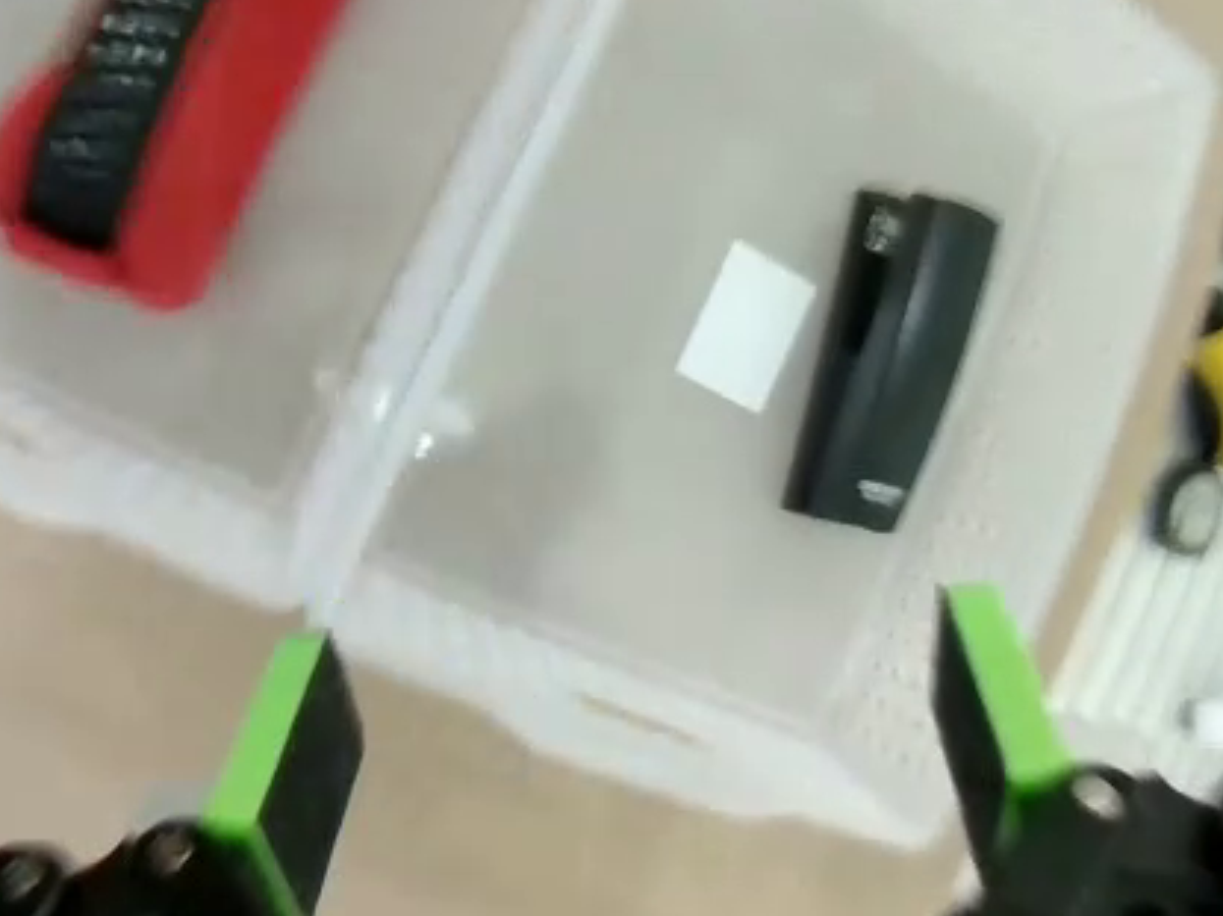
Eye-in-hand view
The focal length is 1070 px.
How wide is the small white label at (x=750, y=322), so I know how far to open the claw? 1.4 inches
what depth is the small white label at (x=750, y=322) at 14.5 inches
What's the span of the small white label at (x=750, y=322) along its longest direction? 2.1 inches
